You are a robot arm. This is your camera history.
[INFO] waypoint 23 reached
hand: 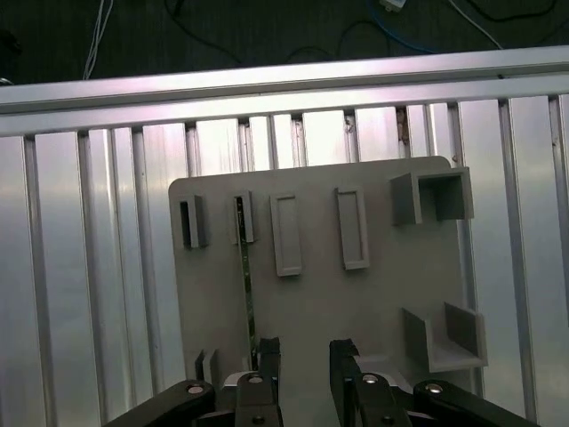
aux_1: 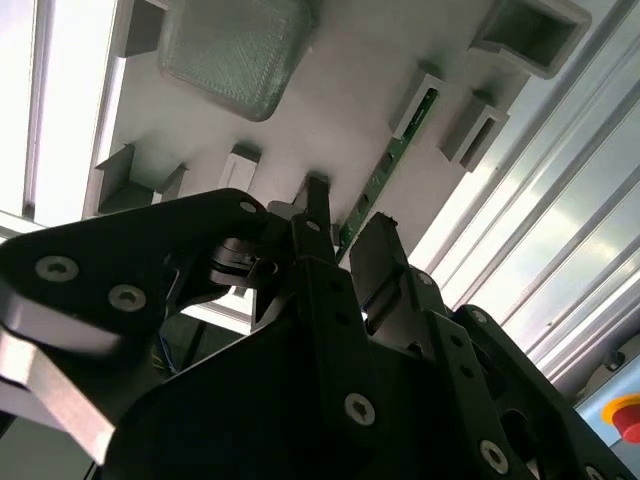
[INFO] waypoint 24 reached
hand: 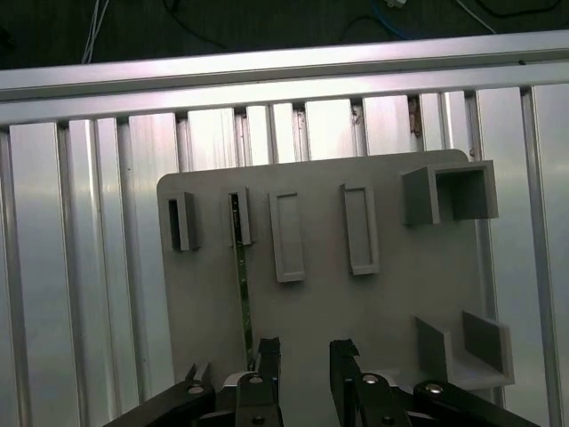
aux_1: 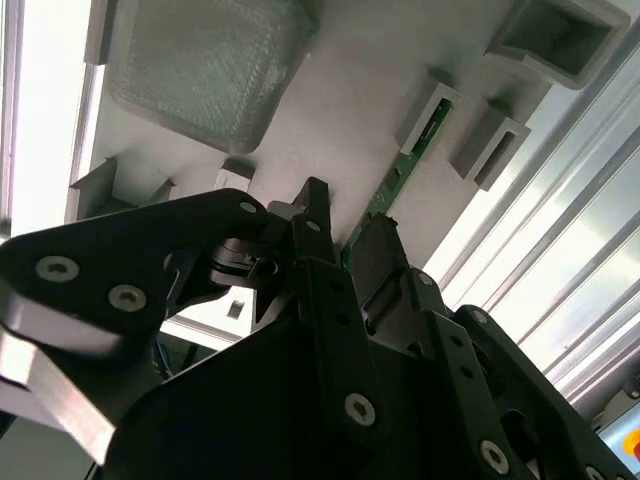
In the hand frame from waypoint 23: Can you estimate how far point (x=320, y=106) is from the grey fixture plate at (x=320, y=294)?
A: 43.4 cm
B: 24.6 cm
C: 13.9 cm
C

